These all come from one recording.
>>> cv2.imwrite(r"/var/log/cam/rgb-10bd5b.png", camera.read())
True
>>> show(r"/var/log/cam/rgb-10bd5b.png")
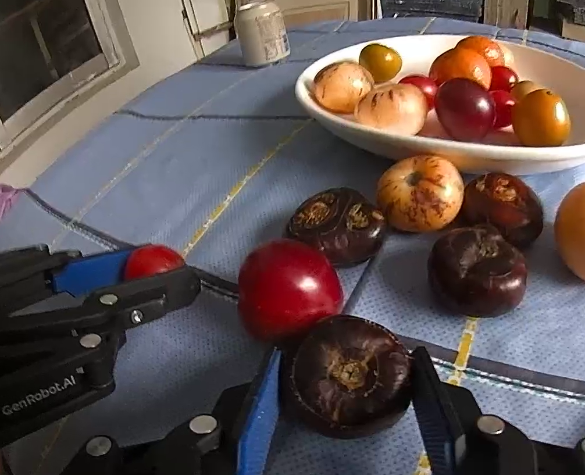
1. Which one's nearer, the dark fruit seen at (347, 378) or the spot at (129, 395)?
The dark fruit seen at (347, 378) is the nearer one.
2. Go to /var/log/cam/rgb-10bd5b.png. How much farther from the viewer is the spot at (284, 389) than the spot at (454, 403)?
Looks like 0.031 m.
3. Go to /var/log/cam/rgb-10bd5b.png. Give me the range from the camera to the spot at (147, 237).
0.225 m from the camera.
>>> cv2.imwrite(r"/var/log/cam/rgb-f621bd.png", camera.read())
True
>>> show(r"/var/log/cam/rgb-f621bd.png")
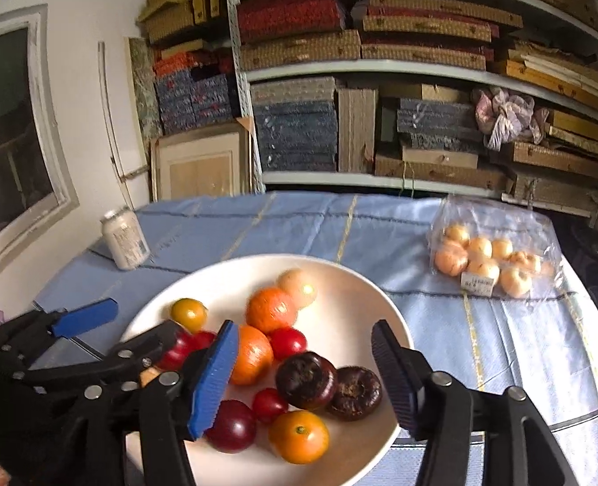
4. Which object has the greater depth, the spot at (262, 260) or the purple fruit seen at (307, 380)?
The spot at (262, 260) is farther.
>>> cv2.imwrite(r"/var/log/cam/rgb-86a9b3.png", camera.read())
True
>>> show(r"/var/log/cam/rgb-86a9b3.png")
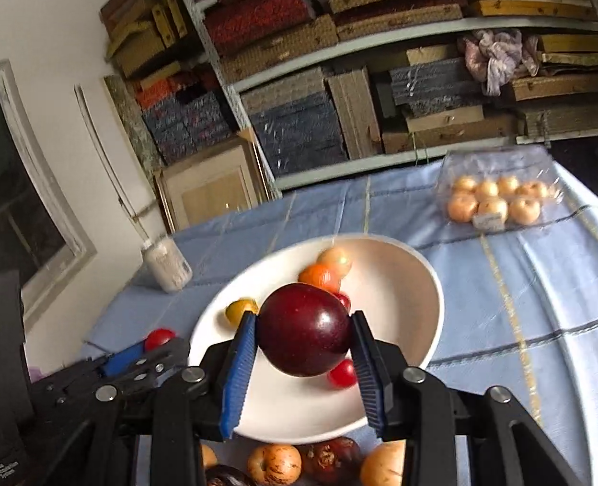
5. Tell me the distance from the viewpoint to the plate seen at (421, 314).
Roughly 0.240 m.
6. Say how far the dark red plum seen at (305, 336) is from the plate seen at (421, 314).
Just about 0.172 m.
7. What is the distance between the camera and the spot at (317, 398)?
It's roughly 0.224 m from the lens.
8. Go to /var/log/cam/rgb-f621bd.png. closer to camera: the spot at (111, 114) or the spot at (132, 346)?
That's the spot at (132, 346).
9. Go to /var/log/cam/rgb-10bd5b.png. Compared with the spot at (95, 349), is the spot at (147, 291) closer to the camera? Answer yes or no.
No.
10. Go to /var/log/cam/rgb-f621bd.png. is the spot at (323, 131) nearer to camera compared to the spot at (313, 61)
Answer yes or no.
No.
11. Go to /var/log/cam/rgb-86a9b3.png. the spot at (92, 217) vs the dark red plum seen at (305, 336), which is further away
That's the spot at (92, 217).
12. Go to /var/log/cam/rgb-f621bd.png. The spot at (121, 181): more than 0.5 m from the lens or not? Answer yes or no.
Yes.
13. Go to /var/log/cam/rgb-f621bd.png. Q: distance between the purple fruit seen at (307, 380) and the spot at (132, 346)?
About 0.108 m apart.
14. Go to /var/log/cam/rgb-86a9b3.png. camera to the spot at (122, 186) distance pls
About 1.357 m from the camera.
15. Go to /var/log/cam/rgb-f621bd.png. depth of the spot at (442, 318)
Close to 0.242 m.
